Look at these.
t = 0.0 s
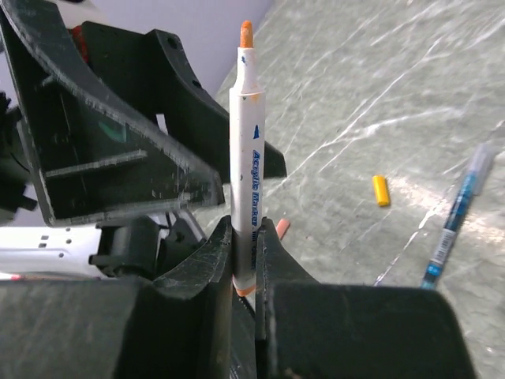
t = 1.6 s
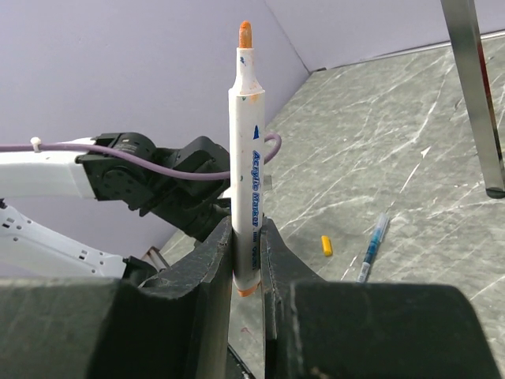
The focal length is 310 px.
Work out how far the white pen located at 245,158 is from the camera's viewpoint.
Roughly 11 centimetres.
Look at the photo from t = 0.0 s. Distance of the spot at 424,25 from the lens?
Close to 36 centimetres.
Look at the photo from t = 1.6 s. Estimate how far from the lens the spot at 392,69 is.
It's roughly 70 centimetres from the lens.
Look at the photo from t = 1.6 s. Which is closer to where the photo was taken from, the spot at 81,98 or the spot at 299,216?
Should be the spot at 299,216.
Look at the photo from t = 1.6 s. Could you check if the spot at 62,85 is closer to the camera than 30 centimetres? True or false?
false
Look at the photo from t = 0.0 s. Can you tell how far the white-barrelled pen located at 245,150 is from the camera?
Its depth is about 10 centimetres.
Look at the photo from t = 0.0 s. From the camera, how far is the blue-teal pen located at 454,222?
Close to 26 centimetres.
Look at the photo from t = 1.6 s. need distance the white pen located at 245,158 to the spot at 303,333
Approximately 8 centimetres.
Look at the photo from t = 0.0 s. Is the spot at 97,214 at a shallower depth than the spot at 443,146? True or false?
true
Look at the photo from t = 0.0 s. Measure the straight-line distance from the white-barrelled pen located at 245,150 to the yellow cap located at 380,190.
Just about 25 centimetres.
